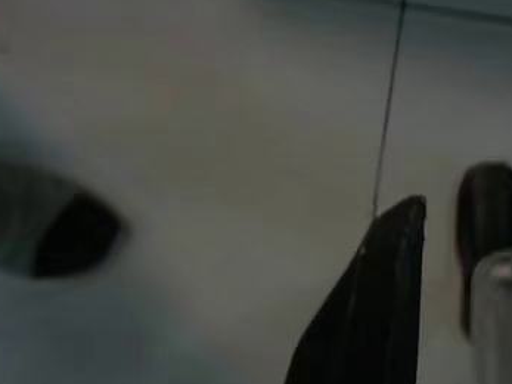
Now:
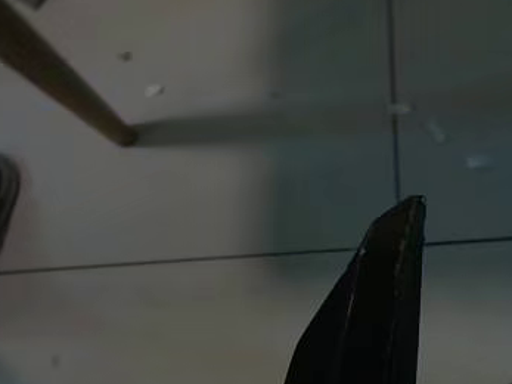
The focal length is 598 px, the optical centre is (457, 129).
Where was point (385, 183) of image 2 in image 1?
out of view
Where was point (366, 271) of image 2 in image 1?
on the gripper
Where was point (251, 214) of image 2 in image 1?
out of view
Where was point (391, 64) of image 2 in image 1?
out of view
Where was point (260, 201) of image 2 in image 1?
out of view
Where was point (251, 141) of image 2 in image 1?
out of view
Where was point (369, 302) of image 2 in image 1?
on the gripper
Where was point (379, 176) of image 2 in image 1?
out of view
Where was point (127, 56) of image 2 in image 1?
out of view
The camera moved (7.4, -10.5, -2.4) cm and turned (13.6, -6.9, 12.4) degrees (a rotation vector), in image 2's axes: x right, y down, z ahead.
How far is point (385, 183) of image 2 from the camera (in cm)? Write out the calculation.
Same point in image 1: out of view, so can't triangulate
Depth ≈ 68.5 cm
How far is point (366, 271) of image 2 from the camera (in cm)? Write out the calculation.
Same point in image 1: it moves with the camera, so can't triangulate
Depth ≈ 8.6 cm
